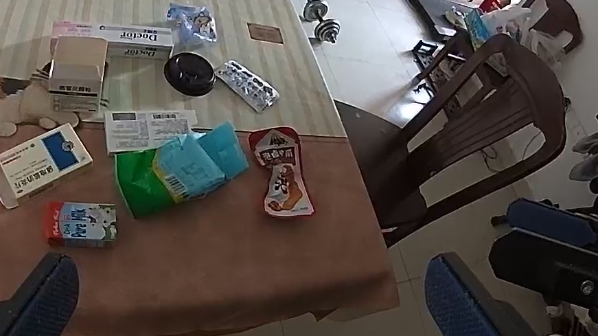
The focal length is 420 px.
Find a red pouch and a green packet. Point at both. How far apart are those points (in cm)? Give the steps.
Red pouch: pixel (285, 181), depth ≈ 63.3 cm
Green packet: pixel (144, 185), depth ≈ 50.6 cm
Difference across the image ≈ 18.3 cm
Depth difference = 63.3 − 50.6 = 12.7 cm
Straight-line distance = √(difference across the image² + depth difference²) = √(18.3² + 12.7²) = 22.3 cm
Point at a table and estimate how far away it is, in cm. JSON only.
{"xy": [178, 271], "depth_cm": 50.5}
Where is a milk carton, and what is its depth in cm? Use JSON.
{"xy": [82, 225], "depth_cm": 46.4}
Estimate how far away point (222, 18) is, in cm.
81.9
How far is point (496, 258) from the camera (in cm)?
12.0
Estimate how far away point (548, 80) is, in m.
0.874
